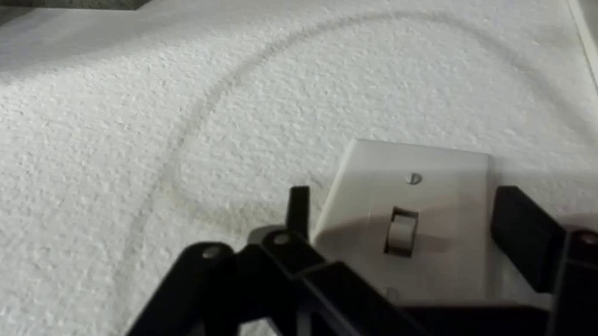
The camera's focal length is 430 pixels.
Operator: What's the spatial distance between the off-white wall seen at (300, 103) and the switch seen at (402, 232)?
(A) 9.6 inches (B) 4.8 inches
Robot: B
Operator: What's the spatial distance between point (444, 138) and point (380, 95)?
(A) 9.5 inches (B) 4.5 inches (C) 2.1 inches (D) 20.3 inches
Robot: C
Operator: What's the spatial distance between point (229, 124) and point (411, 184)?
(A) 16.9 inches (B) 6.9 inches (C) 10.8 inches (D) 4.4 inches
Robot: D
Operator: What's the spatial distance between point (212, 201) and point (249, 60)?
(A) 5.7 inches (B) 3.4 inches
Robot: A
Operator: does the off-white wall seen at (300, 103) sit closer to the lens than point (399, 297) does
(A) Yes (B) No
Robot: B
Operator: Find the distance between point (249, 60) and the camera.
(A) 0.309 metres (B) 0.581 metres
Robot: A
